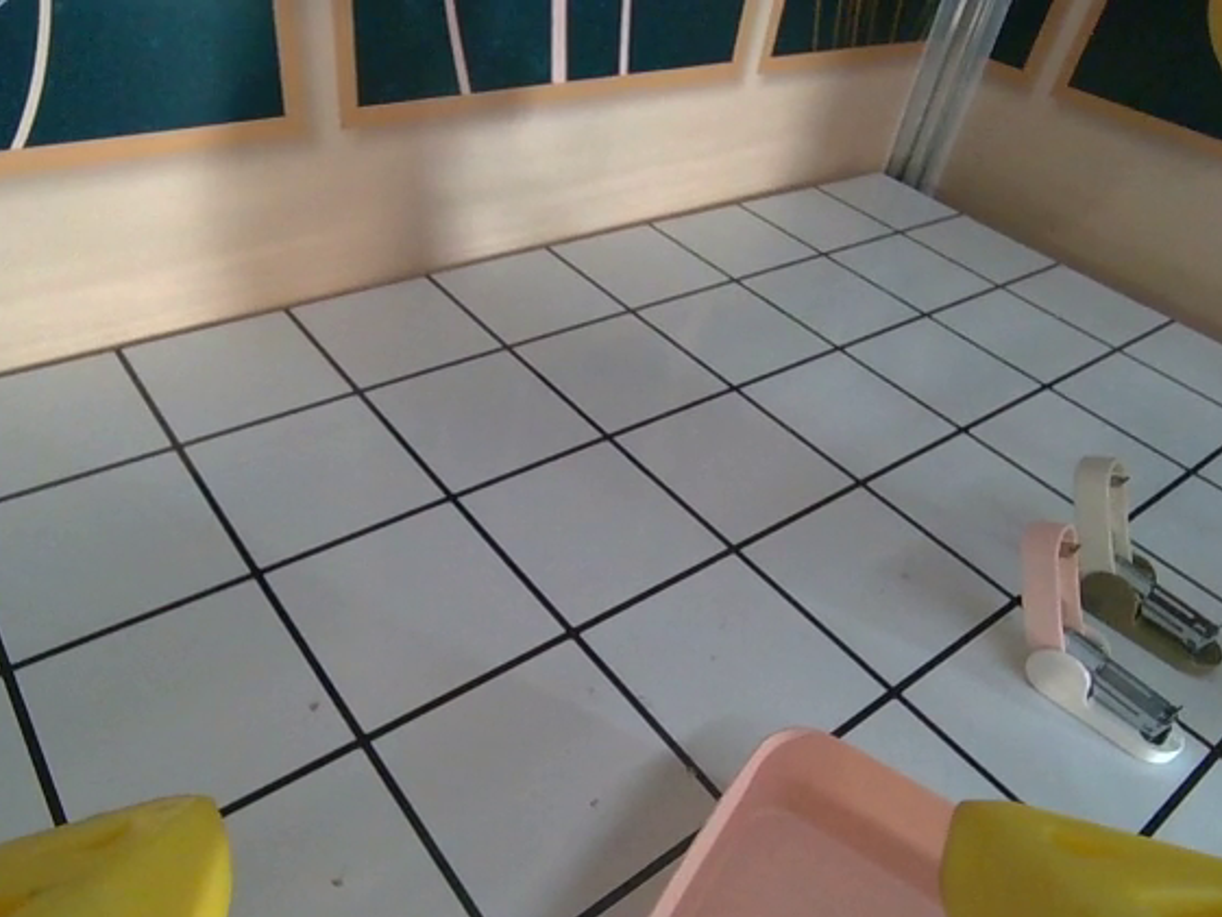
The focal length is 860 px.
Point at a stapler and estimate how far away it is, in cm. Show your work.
Pixel: (1122, 589)
Edge pixels: (1074, 486), (1183, 670)
Span in pixels = √((1183 − 1074)² + (670 − 486)²) = 214 px
Actual span ≈ 9.9 cm
Distance = focal length × actual span / span in pixels = 860 × 9.9 / 214 = 39.8 cm
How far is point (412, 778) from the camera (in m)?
0.317
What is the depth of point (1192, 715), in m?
0.381
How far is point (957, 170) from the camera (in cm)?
82.8
